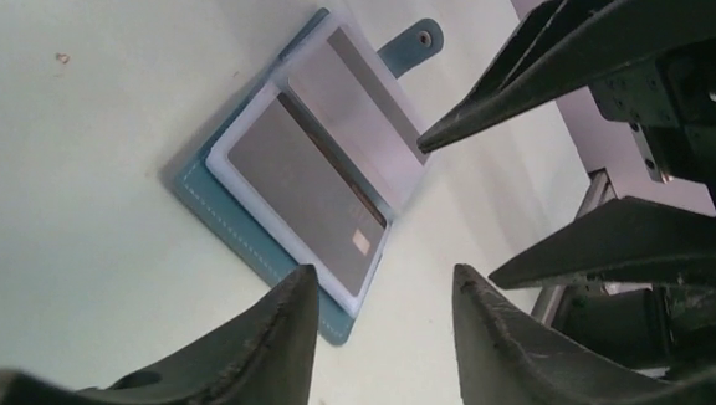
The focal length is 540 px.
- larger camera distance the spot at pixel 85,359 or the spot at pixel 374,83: the spot at pixel 374,83
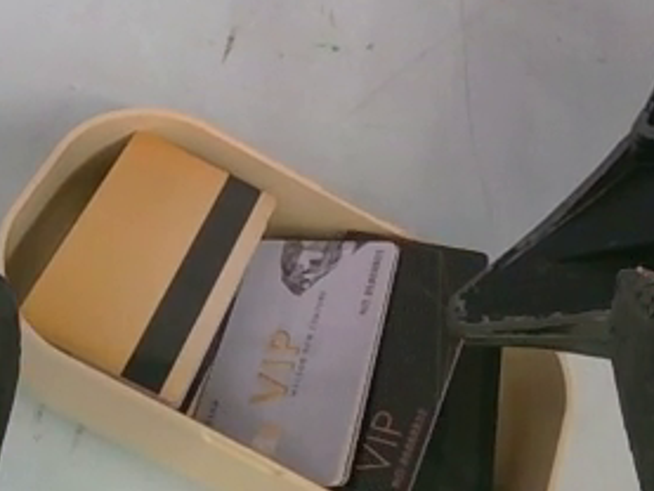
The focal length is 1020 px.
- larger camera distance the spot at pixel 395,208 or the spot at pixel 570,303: the spot at pixel 395,208
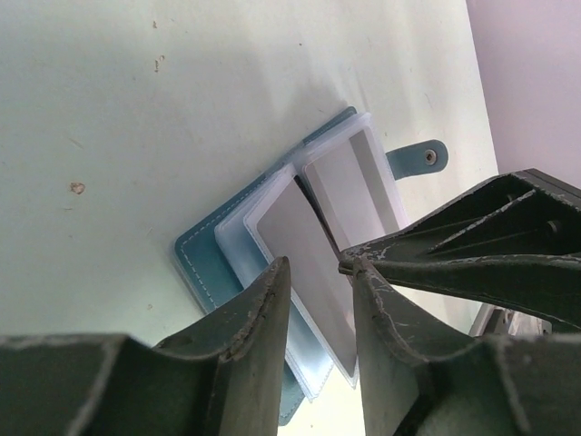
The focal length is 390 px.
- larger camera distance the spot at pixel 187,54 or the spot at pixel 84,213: the spot at pixel 187,54
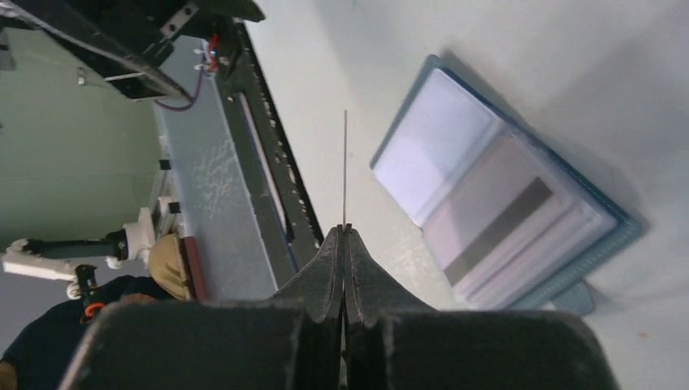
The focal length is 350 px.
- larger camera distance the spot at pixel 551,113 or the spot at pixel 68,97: the spot at pixel 68,97
